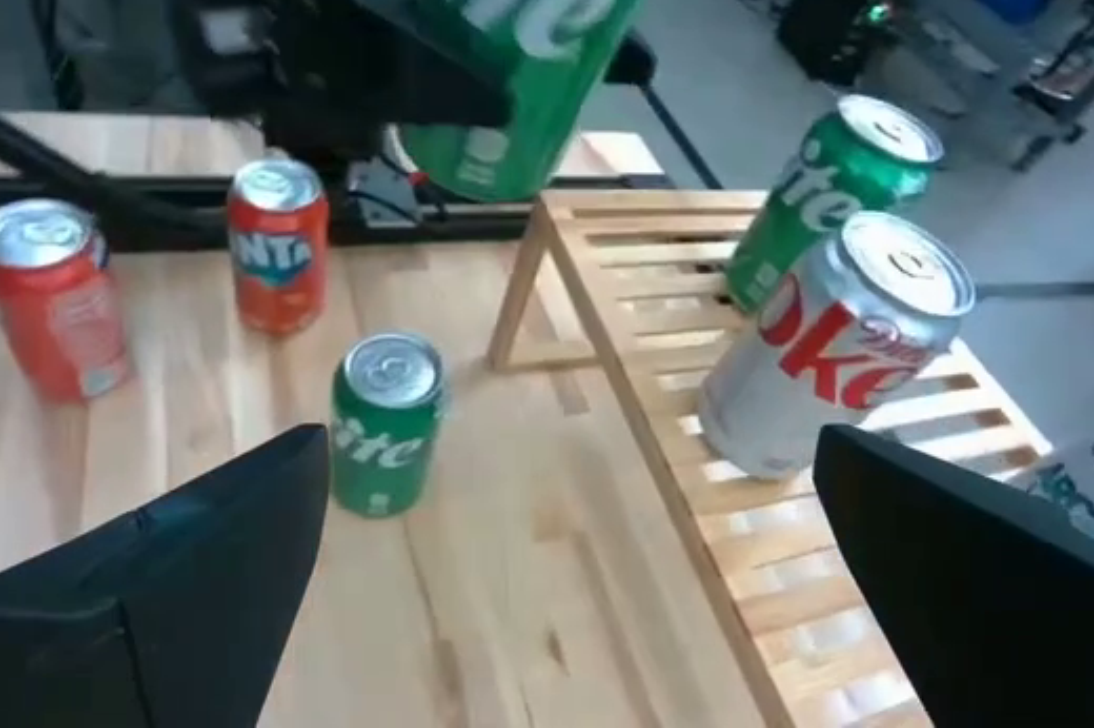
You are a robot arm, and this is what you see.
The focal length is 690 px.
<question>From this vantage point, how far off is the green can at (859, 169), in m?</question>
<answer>About 0.326 meters</answer>
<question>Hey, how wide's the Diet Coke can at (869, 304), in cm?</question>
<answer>About 5.9 centimeters</answer>
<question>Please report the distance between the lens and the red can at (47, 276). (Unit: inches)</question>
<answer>About 14.6 inches</answer>
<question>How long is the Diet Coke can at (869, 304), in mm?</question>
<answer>About 127 millimeters</answer>
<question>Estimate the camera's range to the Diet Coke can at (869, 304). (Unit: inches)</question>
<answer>About 9.7 inches</answer>
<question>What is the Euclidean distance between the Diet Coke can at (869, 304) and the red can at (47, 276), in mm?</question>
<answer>About 407 millimeters</answer>
